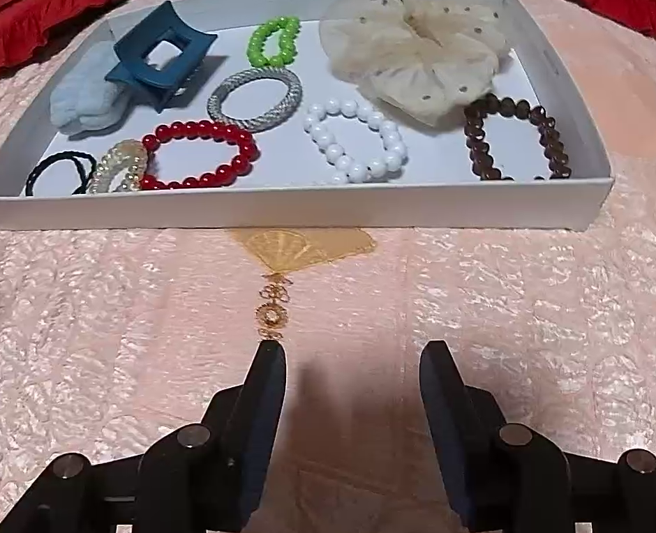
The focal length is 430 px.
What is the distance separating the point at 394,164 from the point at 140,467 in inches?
6.73

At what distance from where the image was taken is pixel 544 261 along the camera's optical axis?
0.556 feet

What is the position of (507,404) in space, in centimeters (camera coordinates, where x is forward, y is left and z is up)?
(14.1, -6.4, -5.1)

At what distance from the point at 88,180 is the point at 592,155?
268mm

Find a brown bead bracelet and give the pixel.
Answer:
[516,136]

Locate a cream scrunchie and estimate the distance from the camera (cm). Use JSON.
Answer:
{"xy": [412, 49], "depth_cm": 21.3}

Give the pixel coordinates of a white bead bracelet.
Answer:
(357, 148)

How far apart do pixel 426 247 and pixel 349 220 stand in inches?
1.37

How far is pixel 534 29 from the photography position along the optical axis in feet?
0.750

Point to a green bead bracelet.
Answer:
(273,40)

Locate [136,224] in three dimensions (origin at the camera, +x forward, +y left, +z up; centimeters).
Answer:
(19.8, 9.5, 2.0)

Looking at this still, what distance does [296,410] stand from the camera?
149mm

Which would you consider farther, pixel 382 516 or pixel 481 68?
pixel 481 68

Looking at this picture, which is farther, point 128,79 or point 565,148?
point 128,79

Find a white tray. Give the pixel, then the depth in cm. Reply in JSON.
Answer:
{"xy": [300, 206], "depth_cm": 17.9}

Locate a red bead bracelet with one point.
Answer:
(202, 153)

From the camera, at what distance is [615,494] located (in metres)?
0.061

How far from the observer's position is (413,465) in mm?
134

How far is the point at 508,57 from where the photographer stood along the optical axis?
252 mm

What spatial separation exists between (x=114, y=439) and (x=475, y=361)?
0.471ft

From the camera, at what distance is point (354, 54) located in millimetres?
226

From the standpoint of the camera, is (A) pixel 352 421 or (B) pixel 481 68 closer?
(A) pixel 352 421

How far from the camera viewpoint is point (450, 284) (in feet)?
0.556
